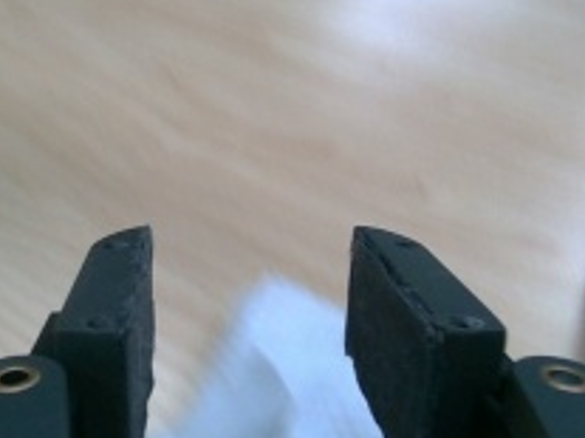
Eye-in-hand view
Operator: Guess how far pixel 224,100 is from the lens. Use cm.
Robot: approximately 28.0 centimeters
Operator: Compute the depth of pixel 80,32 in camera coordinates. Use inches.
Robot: approximately 12.4 inches
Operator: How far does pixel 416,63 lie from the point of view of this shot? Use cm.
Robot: approximately 31.7 centimeters
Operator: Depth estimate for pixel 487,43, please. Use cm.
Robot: approximately 33.6 centimeters
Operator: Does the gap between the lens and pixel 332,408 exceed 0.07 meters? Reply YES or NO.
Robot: YES
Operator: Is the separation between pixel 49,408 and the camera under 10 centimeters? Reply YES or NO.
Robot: YES
